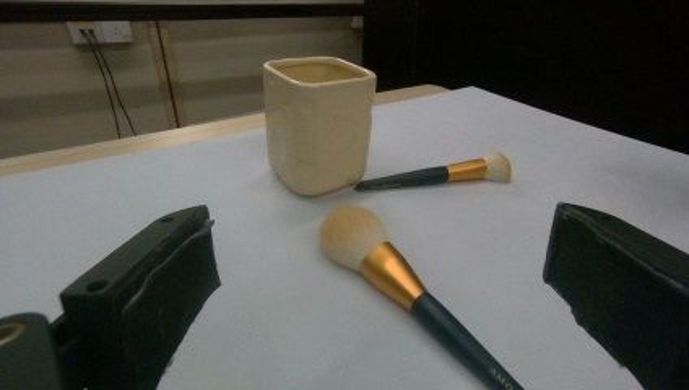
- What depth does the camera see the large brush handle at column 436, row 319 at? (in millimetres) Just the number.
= 208
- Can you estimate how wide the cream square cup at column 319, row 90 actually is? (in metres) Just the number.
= 0.09
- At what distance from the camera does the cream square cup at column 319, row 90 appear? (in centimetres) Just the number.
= 27
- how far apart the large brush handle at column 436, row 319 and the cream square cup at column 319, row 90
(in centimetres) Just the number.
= 18
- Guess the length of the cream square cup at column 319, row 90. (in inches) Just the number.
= 5
